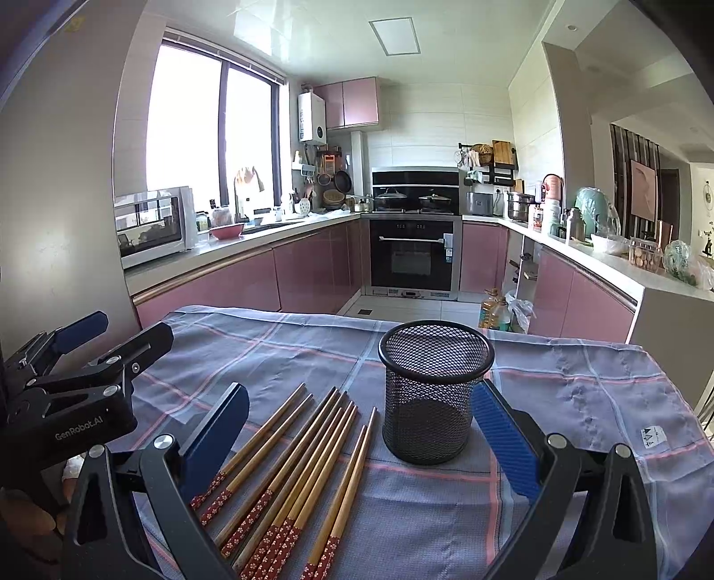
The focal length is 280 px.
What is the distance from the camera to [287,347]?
1.251 ft

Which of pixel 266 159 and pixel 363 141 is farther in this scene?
pixel 363 141

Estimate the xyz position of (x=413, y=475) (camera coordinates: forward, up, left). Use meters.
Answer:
(0.189, -0.134, -0.045)

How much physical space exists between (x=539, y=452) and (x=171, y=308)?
2.814ft

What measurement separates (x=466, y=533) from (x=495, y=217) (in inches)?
99.24

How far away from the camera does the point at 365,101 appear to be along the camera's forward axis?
2136 millimetres

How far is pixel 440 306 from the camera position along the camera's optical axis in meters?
2.304

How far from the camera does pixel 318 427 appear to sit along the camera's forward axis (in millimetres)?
244

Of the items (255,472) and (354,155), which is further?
(354,155)

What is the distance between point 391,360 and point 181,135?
1791 millimetres

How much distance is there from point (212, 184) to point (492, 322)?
81.46 inches

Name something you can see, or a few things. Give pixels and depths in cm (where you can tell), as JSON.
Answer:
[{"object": "blue-grey checked cloth", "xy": [580, 401], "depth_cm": 22.2}, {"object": "oven", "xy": [413, 249], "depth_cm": 233.7}, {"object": "black mesh cup", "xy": [434, 392]}]

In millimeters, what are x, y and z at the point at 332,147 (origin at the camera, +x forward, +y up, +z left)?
(2579, 1750, 280)

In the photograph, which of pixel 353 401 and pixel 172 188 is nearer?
pixel 353 401

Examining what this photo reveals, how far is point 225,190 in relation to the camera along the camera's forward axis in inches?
63.82

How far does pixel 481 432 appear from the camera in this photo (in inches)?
8.72

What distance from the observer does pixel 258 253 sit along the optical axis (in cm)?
108.5

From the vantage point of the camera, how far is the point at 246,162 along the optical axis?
5.921ft
